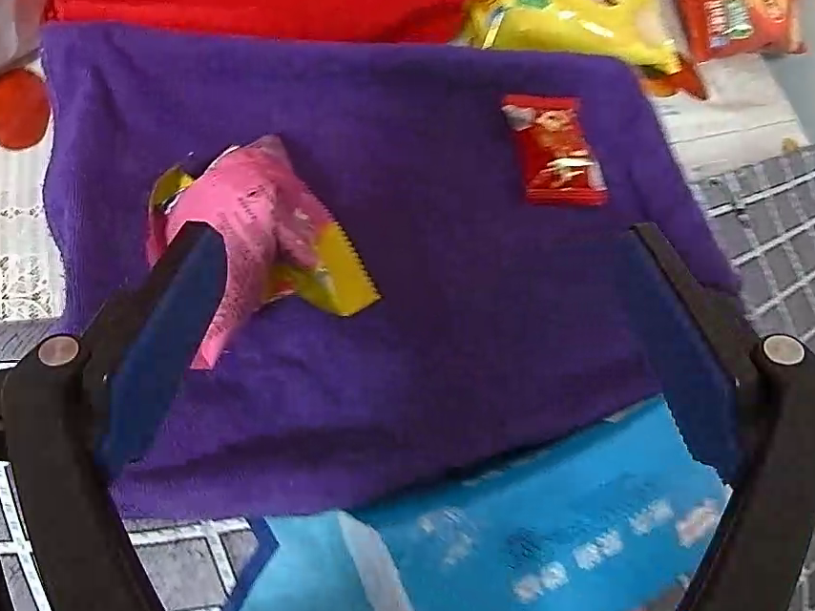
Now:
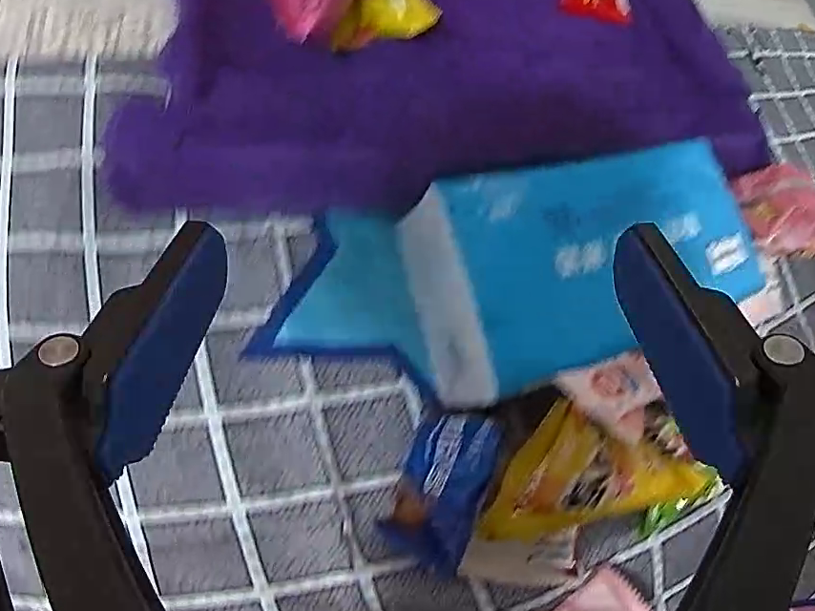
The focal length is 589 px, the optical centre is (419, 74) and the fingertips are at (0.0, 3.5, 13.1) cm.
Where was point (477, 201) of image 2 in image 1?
[429, 546]
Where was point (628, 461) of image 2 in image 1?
out of view
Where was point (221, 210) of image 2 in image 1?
[146, 520]
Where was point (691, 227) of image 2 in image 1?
[661, 514]
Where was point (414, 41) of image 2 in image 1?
[350, 318]
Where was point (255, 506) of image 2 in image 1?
out of view
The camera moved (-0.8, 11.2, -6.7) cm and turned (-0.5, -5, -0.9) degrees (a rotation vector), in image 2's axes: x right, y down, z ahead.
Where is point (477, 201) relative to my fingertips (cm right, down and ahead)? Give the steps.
Match in image 1: (429, 546)
Lens distortion: too large to triangulate
Estimated depth: about 22.1 cm
Right of the camera = (x - centre x) * depth / focal length = (477 - 419) * 22.1 / 589 = 2.2 cm
Down from the camera = (y - centre y) * depth / focal length = (201 - 74) * 22.1 / 589 = 4.8 cm
From the fingertips = (right, down, depth) - fingertips = (2.2, 4.8, 22.1) - (0.0, 3.5, 13.1) = (2.2, 1.3, 9.0) cm
Between the fingers? no
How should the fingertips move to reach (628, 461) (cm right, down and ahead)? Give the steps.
Match in image 1: out of view, so can't triangulate
Estimated depth: about 16.7 cm
Right of the camera: about 7.4 cm
Down from the camera: about 13.8 cm
From the fingertips = (right, down, depth) - fingertips = (7.4, 13.8, 16.7) - (0.0, 3.5, 13.1) = (7.4, 10.3, 3.6) cm
Between the fingers? no
